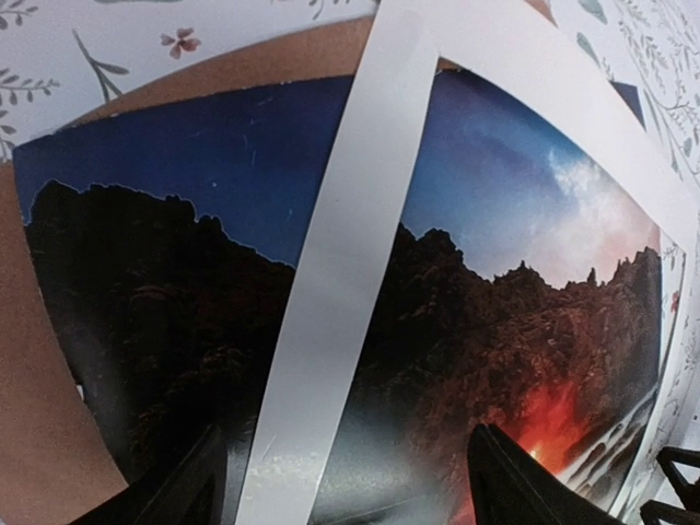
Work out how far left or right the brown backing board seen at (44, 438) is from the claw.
Left: 9.2 centimetres

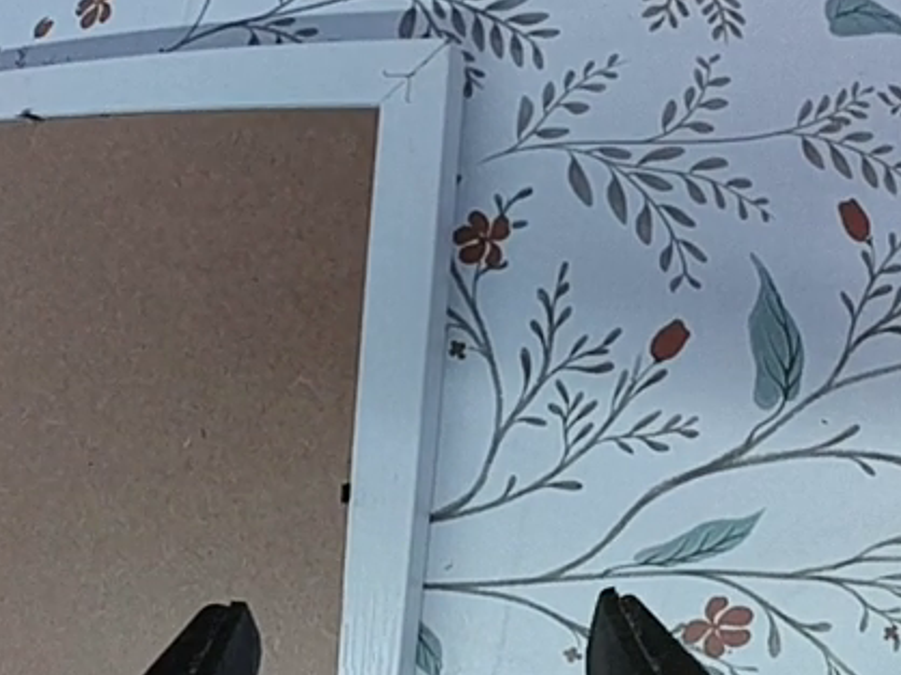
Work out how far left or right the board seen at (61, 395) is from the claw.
Left: 9.8 centimetres

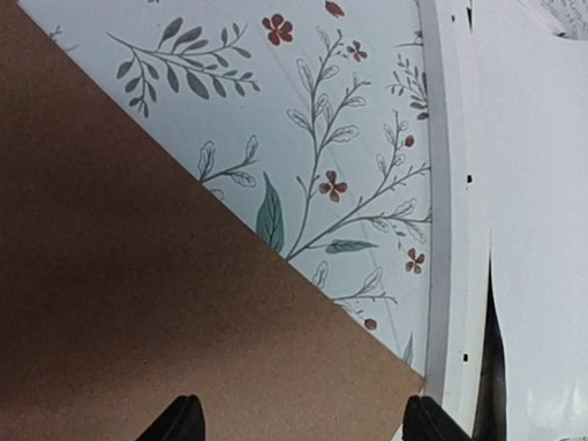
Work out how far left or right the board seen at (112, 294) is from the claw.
Left: 6.9 centimetres

